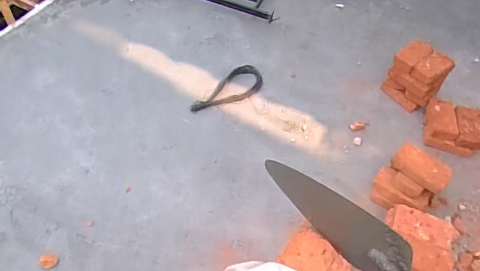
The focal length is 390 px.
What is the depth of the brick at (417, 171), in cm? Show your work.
Edge pixels: (396, 151), (447, 184)
True size ≈ 22.5 cm
Size in the image = √((447 - 396)² + (184 - 151)²) = 61 px
Depth = focal length · true size / size in the image = 390 · 22.5 / 61 = 143.9 cm
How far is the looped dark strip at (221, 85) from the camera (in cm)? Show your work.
Edge pixels: (190, 111), (257, 69)
True size ≈ 36.8 cm
Size in the image = √((257 - 190)² + (111 - 69)²) = 79 px
Depth = focal length · true size / size in the image = 390 · 36.8 / 79 = 181.7 cm
